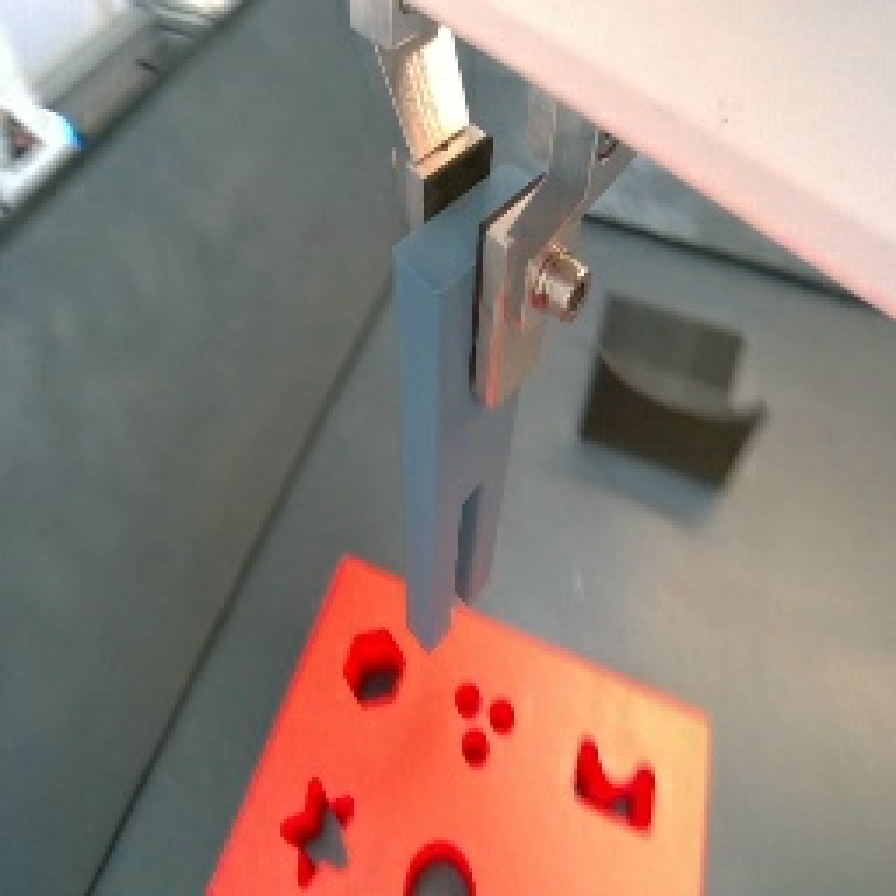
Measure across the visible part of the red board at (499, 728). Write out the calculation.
Physical span ≈ 24.2 cm
Endpoints: (274, 728), (705, 728)
Span in the image = 705 - 274 = 431 px
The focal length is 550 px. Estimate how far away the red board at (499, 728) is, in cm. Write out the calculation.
Depth = focal length * physical span / span in the image = 550 * 24.2 / 431 = 30.9 cm
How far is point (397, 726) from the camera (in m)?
0.307
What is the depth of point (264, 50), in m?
0.469
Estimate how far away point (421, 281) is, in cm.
11.9
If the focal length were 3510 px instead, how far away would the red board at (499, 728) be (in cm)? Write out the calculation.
Depth = focal length * physical span / span in the image = 3510 * 24.2 / 431 = 197.1 cm
